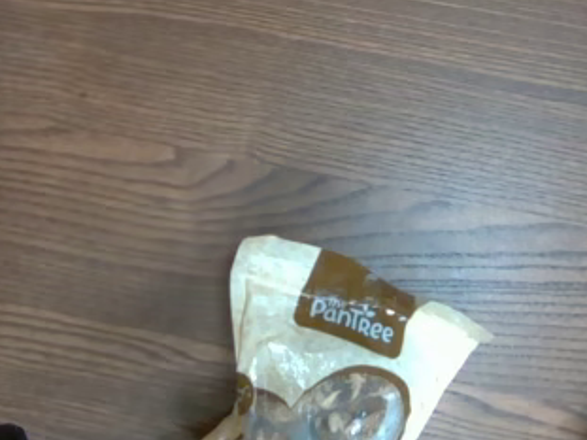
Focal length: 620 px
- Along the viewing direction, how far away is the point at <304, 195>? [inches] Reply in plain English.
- Seen from the camera, the point at <304, 195> lies at a depth of 16.3 inches.
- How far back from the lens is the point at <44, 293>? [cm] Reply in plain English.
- The point at <44, 293> sits 41.8 centimeters from the camera.
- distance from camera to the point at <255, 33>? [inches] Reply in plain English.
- The point at <255, 33> appears at a camera distance of 16.9 inches.
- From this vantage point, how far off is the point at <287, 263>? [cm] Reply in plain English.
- The camera is separated from the point at <287, 263> by 36.8 centimeters.
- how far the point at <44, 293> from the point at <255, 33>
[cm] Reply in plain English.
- As the crow flies, the point at <44, 293> to the point at <255, 33> is 22.4 centimeters.
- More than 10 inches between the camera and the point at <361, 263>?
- yes
